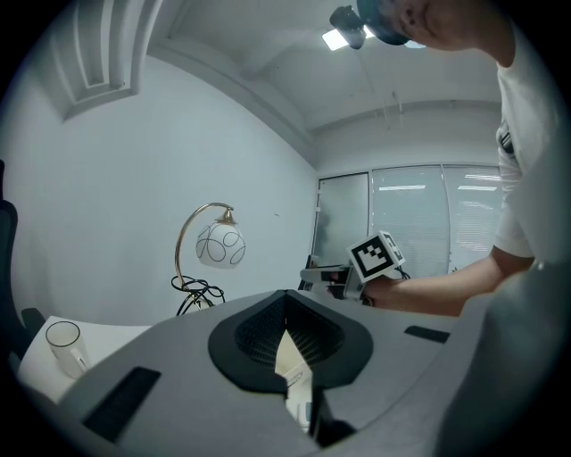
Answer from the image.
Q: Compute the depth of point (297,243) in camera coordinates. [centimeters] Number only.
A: 201
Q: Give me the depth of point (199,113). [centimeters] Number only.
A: 89
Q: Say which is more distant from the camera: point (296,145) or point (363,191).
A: point (296,145)
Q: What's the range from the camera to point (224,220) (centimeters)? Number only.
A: 34
